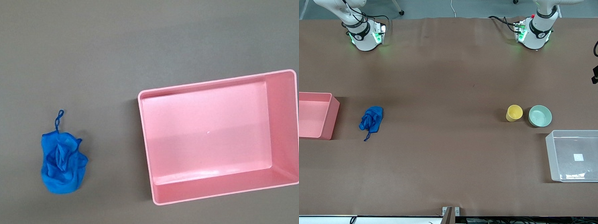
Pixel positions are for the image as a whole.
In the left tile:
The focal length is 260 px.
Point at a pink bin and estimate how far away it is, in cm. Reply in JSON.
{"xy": [222, 136], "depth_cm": 62.2}
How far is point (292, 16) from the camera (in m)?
0.59
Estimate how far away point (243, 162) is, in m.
0.63
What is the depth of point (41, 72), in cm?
59.5
